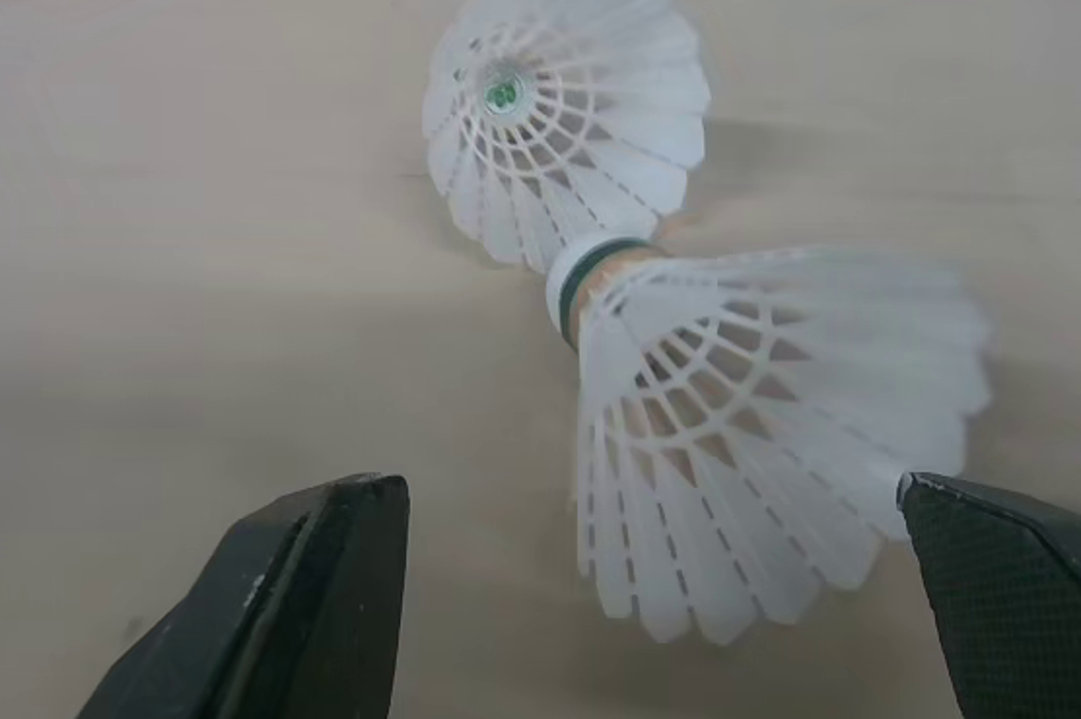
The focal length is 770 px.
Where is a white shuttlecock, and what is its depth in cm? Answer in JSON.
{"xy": [566, 96], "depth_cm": 17.4}
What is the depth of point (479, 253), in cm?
17.3
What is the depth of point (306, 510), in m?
0.076
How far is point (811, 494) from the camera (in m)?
0.116
